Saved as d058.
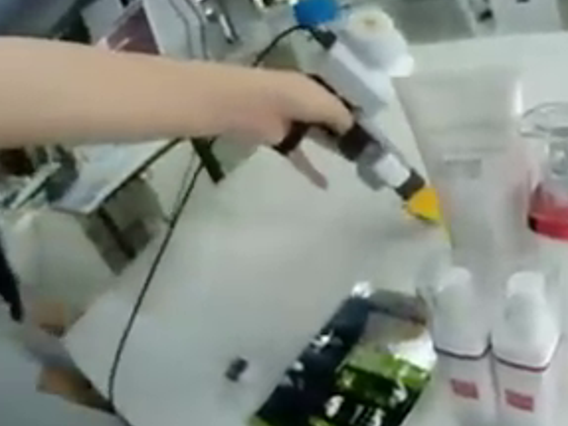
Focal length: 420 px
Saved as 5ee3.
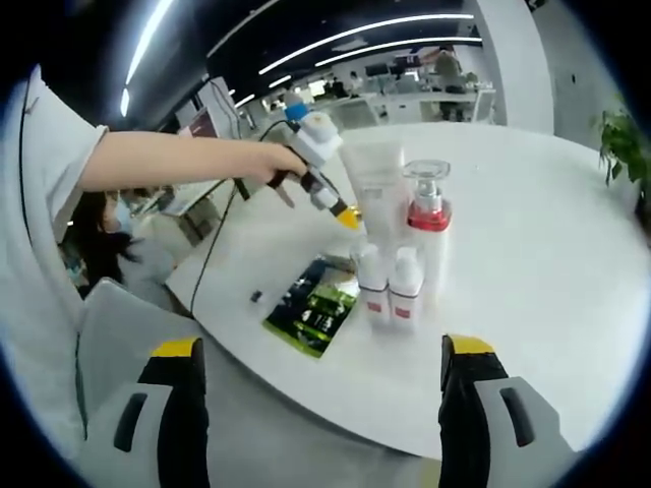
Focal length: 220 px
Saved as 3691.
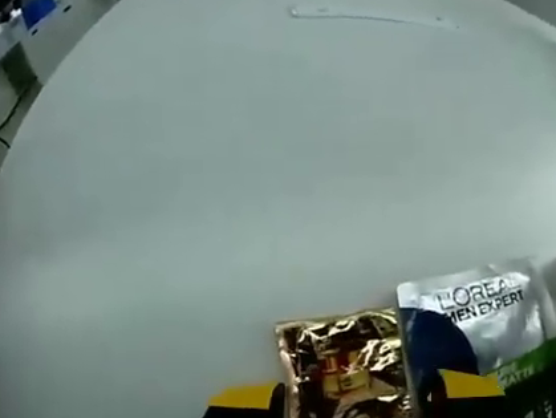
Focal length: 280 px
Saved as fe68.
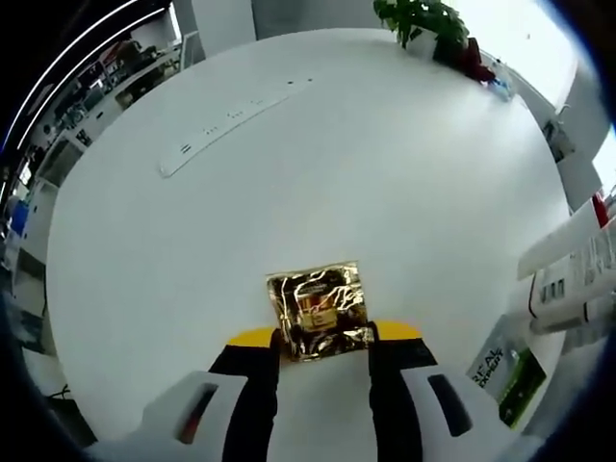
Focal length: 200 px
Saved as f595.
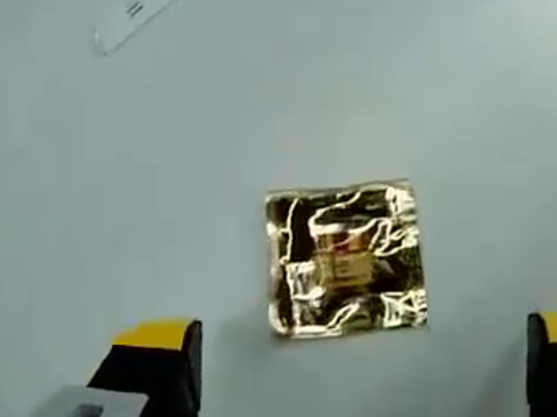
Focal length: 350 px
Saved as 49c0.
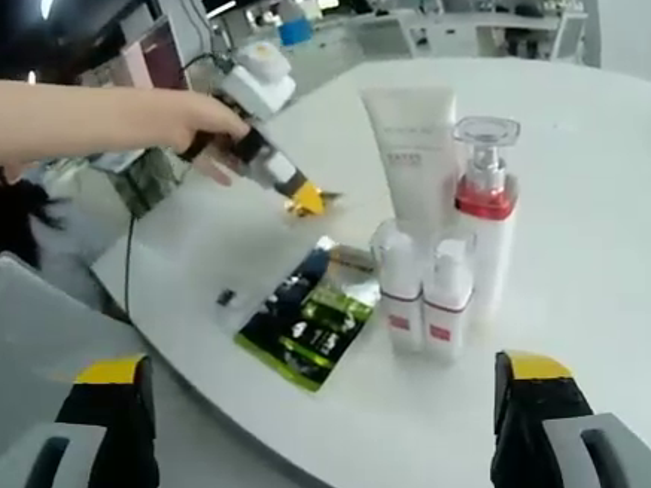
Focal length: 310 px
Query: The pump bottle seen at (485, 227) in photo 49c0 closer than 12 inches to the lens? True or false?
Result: True
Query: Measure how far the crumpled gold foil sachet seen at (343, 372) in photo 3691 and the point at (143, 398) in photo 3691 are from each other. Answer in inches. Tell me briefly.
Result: Close to 4.6 inches.
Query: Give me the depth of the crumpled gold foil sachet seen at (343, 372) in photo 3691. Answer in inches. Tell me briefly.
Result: Around 4.8 inches.
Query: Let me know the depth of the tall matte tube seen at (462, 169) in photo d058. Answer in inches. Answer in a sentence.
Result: It's about 7.4 inches away.
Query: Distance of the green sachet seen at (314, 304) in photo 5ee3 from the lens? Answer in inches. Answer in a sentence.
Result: That's 11.6 inches.
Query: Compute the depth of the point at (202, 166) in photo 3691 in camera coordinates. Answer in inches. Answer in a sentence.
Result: It's roughly 7.6 inches from the lens.
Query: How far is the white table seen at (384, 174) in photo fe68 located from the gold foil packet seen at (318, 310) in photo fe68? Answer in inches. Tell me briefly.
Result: Approximately 5.3 inches.
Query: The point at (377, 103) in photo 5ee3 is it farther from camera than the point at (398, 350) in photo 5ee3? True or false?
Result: True
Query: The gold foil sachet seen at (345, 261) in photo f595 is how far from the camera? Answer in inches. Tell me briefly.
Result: 5.5 inches or so.
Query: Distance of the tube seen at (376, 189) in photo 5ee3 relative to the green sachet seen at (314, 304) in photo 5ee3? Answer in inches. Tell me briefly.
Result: 7.1 inches or so.
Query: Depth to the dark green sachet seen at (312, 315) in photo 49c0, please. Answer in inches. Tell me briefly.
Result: Looks like 11.8 inches.
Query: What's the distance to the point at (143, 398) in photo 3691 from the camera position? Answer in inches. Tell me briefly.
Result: Looks like 4.8 inches.
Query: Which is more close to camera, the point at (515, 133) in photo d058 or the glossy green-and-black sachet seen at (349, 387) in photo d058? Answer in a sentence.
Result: The point at (515, 133) in photo d058 sits closer.
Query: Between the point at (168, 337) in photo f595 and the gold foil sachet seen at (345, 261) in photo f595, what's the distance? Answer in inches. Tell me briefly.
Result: About 3.0 inches apart.
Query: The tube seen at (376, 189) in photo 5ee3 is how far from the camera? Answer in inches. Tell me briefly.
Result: 7.5 inches.
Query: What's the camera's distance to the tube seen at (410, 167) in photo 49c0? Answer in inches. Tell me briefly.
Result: 7.8 inches or so.
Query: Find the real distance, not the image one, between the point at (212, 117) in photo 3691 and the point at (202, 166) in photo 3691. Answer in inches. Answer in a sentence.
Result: It's about 2.0 inches.
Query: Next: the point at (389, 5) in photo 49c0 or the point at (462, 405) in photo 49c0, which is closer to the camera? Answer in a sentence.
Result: The point at (462, 405) in photo 49c0 is closest.
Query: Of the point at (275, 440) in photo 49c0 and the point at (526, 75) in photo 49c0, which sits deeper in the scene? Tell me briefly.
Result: Looks like the point at (526, 75) in photo 49c0.
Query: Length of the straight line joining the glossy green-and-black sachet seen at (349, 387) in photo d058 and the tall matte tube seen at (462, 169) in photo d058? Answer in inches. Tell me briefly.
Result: Around 6.9 inches, point to point.
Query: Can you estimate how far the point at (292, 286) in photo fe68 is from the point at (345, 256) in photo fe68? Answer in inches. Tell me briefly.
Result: Approximately 1.7 inches.
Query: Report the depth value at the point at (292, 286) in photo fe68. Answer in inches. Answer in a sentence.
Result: I'd say 5.3 inches.
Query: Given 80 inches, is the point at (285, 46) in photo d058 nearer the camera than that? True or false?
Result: False
